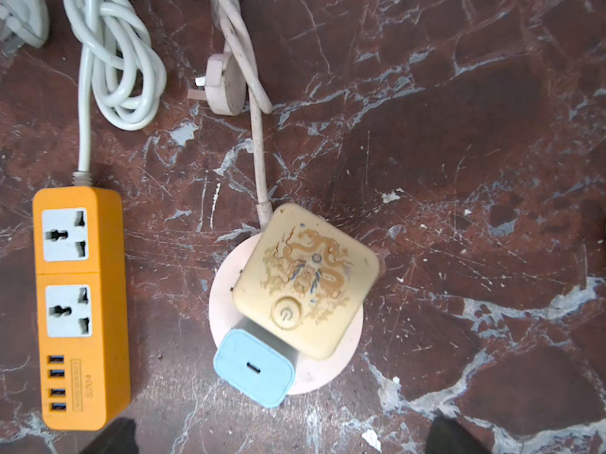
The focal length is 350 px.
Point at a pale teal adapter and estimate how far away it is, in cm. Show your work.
Position in the image: (253, 359)
Edge pixels: (223, 340), (291, 386)
Size in pixels = √((291 − 223)² + (386 − 340)²) = 82 px
Actual size ≈ 4.3 cm
Distance from the camera = focal length × actual size ÷ size in pixels = 350 × 4.3 ÷ 82 = 18.4 cm
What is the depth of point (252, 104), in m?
0.24
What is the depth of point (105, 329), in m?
0.24
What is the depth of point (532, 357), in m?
0.24
